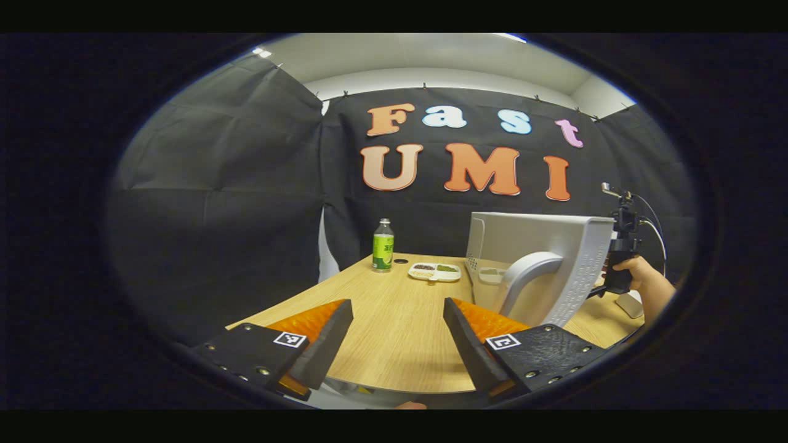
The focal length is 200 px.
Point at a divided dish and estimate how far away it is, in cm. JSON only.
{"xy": [434, 272], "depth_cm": 59.0}
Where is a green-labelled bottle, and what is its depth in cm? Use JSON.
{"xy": [383, 245], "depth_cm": 57.7}
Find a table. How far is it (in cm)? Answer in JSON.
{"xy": [394, 344], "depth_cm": 24.3}
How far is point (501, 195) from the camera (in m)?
0.87
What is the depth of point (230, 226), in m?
0.55
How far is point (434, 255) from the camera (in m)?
1.00
